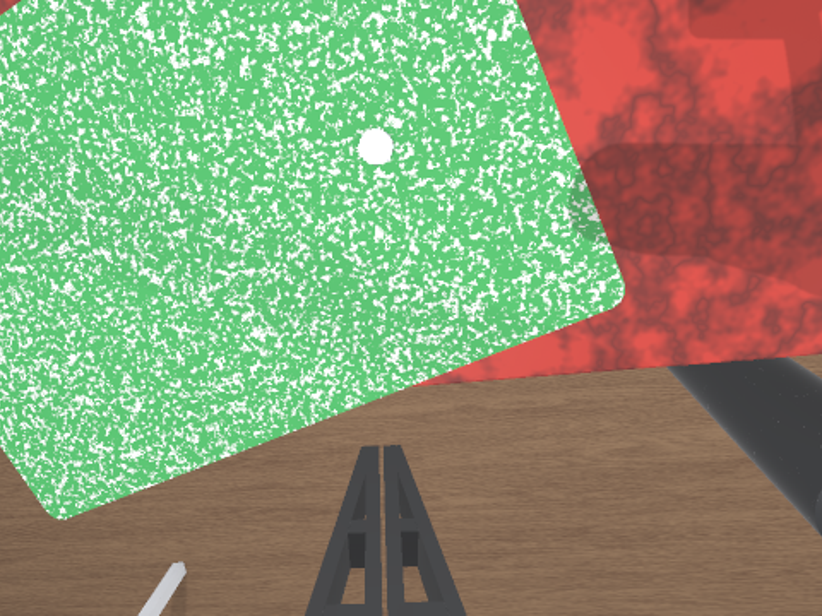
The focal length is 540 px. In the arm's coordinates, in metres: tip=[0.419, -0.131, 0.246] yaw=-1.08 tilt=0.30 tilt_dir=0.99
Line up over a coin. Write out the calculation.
Coin: at (375, 146)
Going straight down, the gripper lands at: (435, 236)
Gap right in the image ≈ -0.039 m
Gap up in the image ≈ 0.058 m
Image right, in the arm's axes = (cos(yaw), sin(yaw)) = (cos(-1.08), sin(-1.08)) = (0.471, -0.882)
Image up, in the arm's axes = (-sin(yaw), cos(yaw)) = (0.882, 0.471)
Move = gap right × image right + gap up × image up = -0.039 × (0.471, -0.882) + 0.058 × (0.882, 0.471) = (0.033, 0.062) m
Goal = tip + move = (0.419, -0.131) + (0.033, 0.062) = (0.452, -0.069) m
Length of the move = √(0.033² + 0.062²) = 0.070 m
Lined up before moving (within 0.02 m)? 0.070 ≥ 0.02, so no
